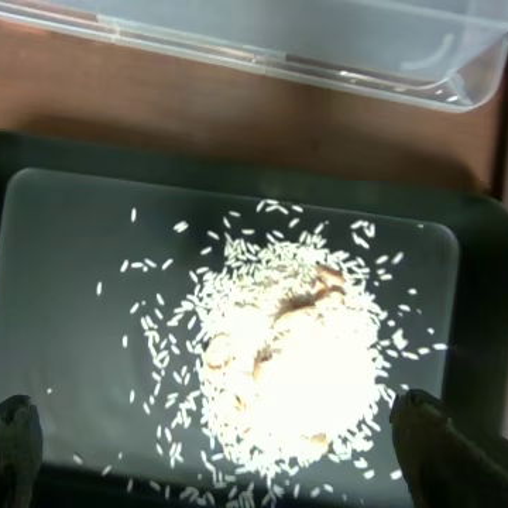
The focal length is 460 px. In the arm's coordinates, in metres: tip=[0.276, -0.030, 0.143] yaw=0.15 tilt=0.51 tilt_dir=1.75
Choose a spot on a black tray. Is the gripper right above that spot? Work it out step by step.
Black tray: at (21, 332)
Where the gripper would land: (214, 333)
Error right in the picture: about -0.105 m
Error up in the picture: about -0.002 m
Picture right, in the arm's axes = (cos(yaw), sin(yaw)) = (cos(0.15), sin(0.15)) = (0.989, 0.149)
Picture up, in the arm's axes = (-sin(yaw), cos(yaw)) = (-0.149, 0.989)
Move = error right * picture right + error up * picture up = -0.105 * (0.989, 0.149) + (-0.002) * (-0.149, 0.989) = (-0.104, -0.018) m
New position = tip + move = (0.276, -0.030) + (-0.104, -0.018) = (0.172, -0.048) m
Distance to move = sqrt((-0.104)^2 + (-0.018)^2) = 0.106 m
Lined up (within 0.02 m)? 0.106 >= 0.02, so no
